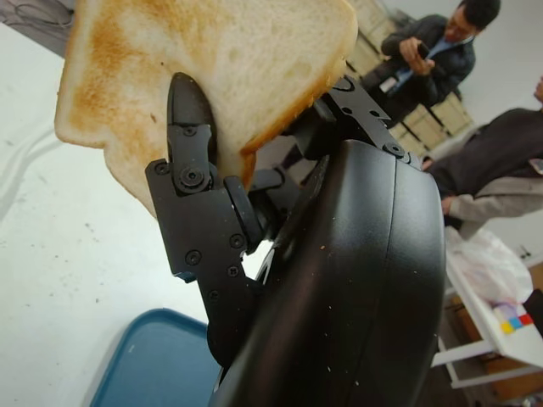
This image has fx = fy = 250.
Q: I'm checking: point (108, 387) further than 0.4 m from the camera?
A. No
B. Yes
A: A
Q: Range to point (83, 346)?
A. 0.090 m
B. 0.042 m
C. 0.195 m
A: C
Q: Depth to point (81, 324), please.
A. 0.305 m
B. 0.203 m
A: B
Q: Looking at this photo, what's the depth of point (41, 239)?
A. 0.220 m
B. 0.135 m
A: A
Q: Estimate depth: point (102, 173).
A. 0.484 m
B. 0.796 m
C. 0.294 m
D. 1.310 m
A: C
